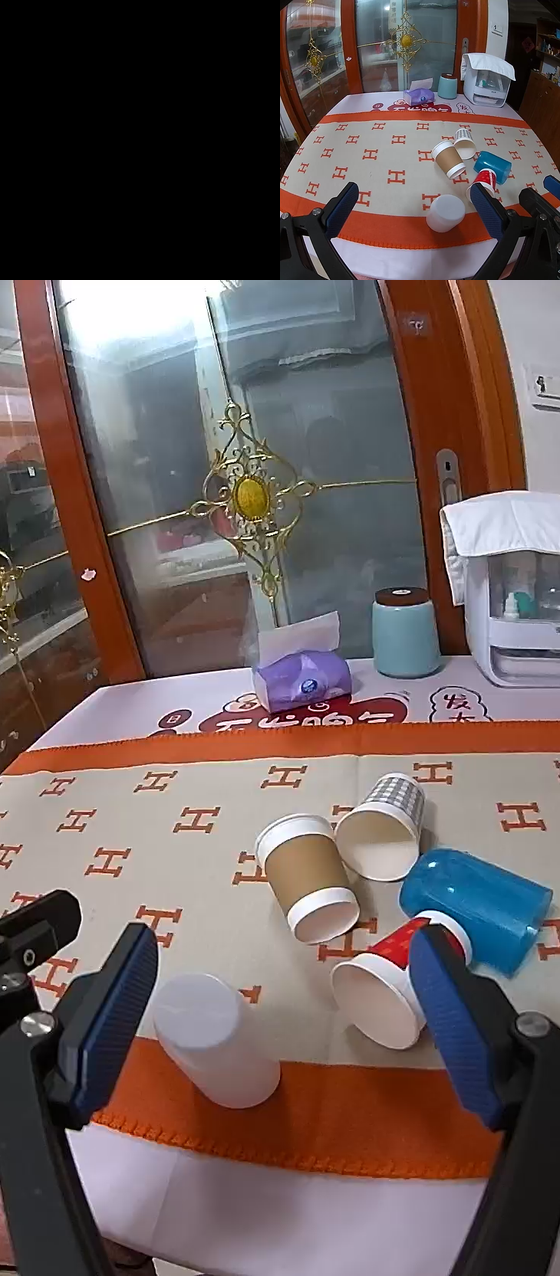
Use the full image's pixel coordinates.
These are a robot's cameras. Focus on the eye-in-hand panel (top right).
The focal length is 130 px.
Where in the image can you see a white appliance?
(487, 86)

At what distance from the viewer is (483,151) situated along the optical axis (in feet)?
1.146

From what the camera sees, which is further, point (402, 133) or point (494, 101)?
point (494, 101)

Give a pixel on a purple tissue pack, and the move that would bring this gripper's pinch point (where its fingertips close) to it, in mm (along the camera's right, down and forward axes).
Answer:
[419, 97], offset (5, -250, 499)

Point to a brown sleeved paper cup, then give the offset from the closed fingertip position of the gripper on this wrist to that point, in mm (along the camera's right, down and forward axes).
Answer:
[449, 159], offset (80, 7, 194)

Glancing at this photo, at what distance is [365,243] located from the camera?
19.9 centimetres

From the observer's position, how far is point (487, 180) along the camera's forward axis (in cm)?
26.7

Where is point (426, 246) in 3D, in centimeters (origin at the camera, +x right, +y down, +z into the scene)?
(1.6, 21.9, 20.8)

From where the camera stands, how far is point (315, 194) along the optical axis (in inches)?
10.44

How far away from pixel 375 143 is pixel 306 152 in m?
0.304

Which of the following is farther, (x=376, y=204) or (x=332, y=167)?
(x=332, y=167)

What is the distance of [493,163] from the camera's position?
318 mm

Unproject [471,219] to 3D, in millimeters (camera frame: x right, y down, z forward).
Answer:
(123, 183, 254)

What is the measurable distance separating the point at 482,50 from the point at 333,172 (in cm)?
96.2

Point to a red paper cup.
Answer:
[484, 183]

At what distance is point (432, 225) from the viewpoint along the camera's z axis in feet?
0.733

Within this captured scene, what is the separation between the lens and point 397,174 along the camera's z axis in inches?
13.70

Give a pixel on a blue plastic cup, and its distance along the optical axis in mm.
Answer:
(492, 167), 315 mm

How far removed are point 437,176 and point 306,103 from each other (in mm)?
1279

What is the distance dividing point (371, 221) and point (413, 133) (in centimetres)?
32.3

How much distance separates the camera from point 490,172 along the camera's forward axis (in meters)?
0.294

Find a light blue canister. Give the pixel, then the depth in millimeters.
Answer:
[447, 86], 675 millimeters

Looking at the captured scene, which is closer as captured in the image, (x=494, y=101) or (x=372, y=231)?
(x=372, y=231)
